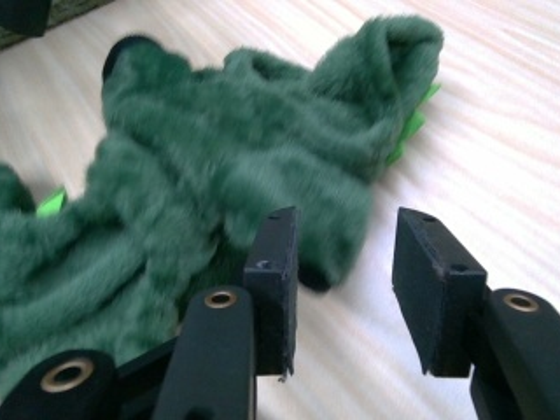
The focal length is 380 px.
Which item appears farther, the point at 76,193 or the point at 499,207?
the point at 76,193

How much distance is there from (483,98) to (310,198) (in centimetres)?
14.2

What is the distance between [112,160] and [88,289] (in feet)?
0.168

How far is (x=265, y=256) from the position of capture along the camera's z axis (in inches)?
2.96

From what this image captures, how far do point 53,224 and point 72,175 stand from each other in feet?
0.235

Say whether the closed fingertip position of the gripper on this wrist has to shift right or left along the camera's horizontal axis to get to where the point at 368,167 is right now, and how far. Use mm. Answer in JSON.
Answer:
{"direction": "right", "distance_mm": 20}

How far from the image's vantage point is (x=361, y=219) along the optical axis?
13.6 centimetres

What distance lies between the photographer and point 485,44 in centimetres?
22.8

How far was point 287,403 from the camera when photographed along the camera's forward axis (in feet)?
0.481

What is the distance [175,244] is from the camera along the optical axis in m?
0.149

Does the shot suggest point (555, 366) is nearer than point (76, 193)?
Yes

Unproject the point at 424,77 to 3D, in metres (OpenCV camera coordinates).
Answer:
(0.070, -0.064, 0.180)

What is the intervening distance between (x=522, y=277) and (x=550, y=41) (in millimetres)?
163

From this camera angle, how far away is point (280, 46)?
0.836 ft

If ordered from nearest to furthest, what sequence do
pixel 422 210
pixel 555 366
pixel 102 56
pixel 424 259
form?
1. pixel 555 366
2. pixel 424 259
3. pixel 422 210
4. pixel 102 56

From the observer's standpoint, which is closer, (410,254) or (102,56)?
(410,254)

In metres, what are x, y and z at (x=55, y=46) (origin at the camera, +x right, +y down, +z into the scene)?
(-0.165, -0.121, 0.292)

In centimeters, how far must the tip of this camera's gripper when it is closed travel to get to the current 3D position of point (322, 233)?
1.5

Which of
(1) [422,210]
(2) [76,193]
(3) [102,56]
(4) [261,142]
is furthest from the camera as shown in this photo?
(3) [102,56]

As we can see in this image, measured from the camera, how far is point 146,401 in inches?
2.44

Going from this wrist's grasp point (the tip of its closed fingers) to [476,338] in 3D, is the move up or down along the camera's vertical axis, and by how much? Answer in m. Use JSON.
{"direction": "down", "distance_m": 0.017}

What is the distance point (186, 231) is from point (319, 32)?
179 millimetres

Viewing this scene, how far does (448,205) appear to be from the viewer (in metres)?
0.177

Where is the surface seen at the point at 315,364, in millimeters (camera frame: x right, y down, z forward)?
(15, 62, 152)

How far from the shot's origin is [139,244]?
0.505 ft

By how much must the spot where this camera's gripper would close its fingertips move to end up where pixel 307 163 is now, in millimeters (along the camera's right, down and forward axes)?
(-7, -24, 28)

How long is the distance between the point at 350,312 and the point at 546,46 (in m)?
0.206
